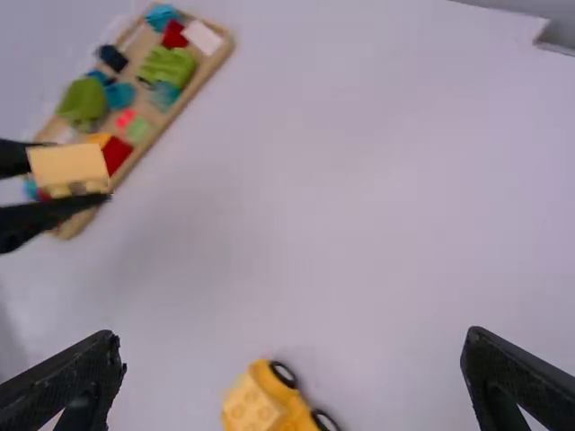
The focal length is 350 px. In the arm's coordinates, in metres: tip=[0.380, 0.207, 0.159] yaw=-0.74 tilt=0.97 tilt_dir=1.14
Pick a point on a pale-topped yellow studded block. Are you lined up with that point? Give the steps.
Pale-topped yellow studded block: pixel (250, 410)
Where the gripper would land, going straight down: (401, 373)
Gap right in the picture ≈ -0.104 m
Gap up in the picture ≈ -0.024 m
Picture right, in the arm's axes = (cos(yaw), sin(yaw)) = (cos(-0.74), sin(-0.74)) = (0.738, -0.674)
Picture up, in the arm's axes = (-sin(yaw), cos(yaw)) = (0.674, 0.738)
Move = gap right · picture right + gap up · picture up = -0.104 · (0.738, -0.674) + (-0.024) · (0.674, 0.738) = (-0.093, 0.052) m
New position = tip + move = (0.380, 0.207) + (-0.093, 0.052) = (0.287, 0.259) m
Length of the move = √((-0.093)² + 0.052²) = 0.107 m
Lined up (within 0.02 m)? 0.107 ≥ 0.02, so no
